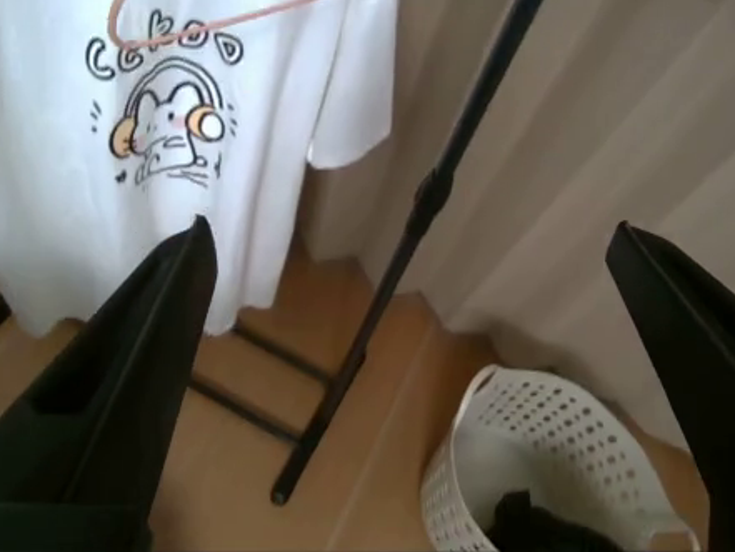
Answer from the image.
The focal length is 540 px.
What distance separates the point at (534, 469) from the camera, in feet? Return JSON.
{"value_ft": 4.0}
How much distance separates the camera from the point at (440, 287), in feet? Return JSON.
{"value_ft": 4.5}
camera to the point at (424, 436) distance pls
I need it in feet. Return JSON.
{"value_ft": 4.2}
